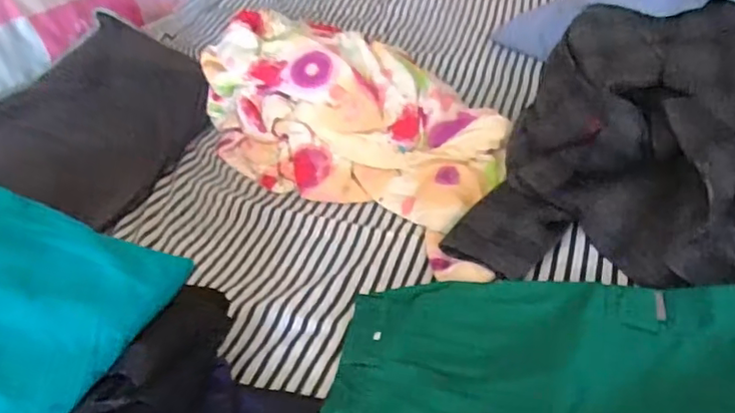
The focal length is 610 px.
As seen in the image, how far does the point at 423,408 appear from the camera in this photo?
63.7cm

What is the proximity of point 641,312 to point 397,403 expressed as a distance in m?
0.306

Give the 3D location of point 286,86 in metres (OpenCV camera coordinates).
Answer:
(-0.138, -0.206, 1.055)

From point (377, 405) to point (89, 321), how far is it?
0.990 ft

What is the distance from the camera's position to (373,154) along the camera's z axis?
39.98 inches

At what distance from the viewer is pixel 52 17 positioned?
1.286 meters

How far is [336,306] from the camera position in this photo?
0.816 metres

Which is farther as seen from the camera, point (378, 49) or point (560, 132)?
point (378, 49)

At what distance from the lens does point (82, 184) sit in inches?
40.42

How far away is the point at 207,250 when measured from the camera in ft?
3.058

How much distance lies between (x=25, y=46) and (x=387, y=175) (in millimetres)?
804

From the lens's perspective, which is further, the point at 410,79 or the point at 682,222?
the point at 410,79

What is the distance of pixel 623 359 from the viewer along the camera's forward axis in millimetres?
649

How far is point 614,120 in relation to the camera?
770 mm

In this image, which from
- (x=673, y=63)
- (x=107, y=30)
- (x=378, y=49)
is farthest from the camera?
(x=107, y=30)

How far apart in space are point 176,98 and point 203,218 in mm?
266

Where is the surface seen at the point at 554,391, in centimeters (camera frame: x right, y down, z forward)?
(19.4, 19.2, 62.7)

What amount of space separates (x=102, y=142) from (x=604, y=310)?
852 mm

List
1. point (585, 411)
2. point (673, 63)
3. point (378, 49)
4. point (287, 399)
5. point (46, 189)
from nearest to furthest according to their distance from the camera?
point (585, 411) → point (287, 399) → point (673, 63) → point (46, 189) → point (378, 49)

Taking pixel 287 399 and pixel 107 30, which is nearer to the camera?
pixel 287 399

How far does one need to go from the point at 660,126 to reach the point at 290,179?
574mm

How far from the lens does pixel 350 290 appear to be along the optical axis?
2.757 feet

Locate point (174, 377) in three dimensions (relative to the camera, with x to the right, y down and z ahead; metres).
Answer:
(-0.203, 0.180, 0.645)
